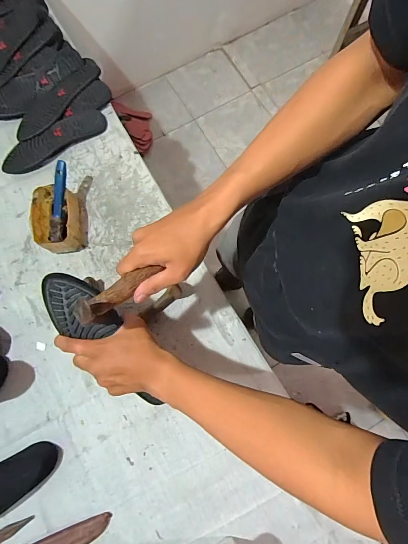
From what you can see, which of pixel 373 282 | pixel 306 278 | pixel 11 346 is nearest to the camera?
pixel 373 282

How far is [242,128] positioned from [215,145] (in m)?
0.160

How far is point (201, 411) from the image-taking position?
358 mm

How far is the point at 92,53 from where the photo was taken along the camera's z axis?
1.356 metres

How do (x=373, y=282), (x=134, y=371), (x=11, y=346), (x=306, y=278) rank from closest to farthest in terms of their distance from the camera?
(x=373, y=282), (x=306, y=278), (x=134, y=371), (x=11, y=346)

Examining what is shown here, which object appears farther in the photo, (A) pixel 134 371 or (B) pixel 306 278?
(A) pixel 134 371

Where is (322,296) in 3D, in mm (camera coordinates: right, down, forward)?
(123, 25, 326)

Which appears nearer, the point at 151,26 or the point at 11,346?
the point at 11,346

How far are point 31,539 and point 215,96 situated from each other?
1723mm

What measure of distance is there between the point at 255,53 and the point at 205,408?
1808mm

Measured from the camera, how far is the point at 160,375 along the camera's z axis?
0.404 meters

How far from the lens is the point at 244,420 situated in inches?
12.90

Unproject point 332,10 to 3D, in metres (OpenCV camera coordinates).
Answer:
(0.693, -1.406, 1.691)

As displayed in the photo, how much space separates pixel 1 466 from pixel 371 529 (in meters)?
0.591

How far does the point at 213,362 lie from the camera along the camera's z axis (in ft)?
2.010

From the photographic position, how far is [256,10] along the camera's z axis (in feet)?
5.116

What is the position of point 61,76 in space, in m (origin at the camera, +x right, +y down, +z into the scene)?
(-0.325, -0.445, 0.716)

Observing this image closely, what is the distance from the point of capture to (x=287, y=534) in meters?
0.541

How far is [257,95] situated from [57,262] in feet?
4.517

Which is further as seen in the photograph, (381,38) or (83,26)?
(83,26)

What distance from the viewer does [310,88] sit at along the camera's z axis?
333 mm

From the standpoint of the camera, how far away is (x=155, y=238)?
0.363 m

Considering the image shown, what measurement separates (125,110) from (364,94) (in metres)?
1.418
